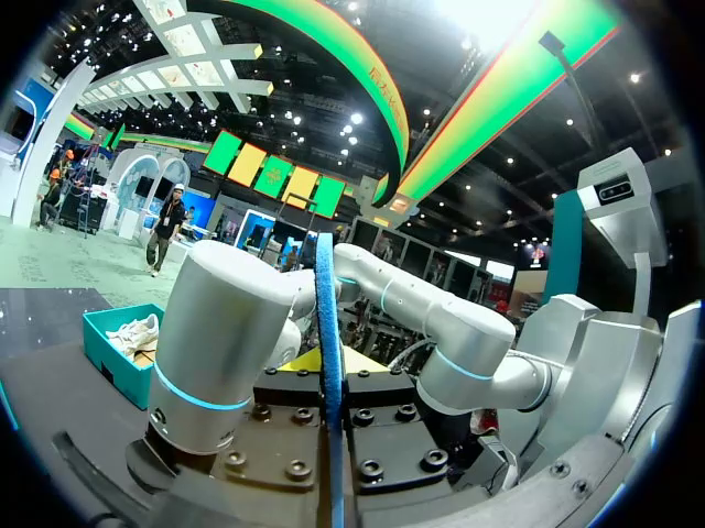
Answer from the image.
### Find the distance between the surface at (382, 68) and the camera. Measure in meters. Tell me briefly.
The range from the camera to the surface at (382, 68) is 3.14 m.

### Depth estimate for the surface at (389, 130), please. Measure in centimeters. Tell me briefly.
In camera coordinates, the surface at (389, 130) has a depth of 436 cm.

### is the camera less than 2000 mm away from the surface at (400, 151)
No

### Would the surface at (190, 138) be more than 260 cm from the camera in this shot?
Yes

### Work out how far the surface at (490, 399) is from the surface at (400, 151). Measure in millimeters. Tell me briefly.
The distance from the surface at (490, 399) to the surface at (400, 151) is 5610 mm.

